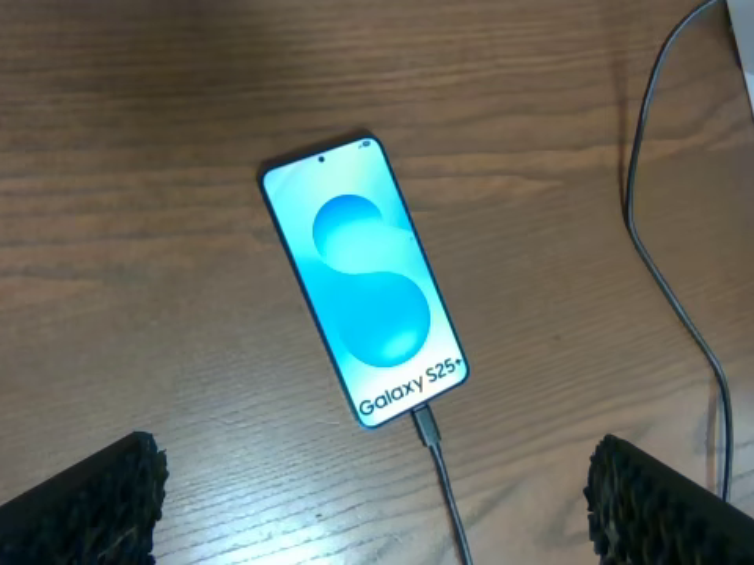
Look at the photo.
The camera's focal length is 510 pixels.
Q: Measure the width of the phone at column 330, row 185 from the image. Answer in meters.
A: 0.074 m
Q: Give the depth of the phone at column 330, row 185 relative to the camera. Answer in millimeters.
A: 287 mm
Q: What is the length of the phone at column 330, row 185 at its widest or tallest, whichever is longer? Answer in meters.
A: 0.160 m
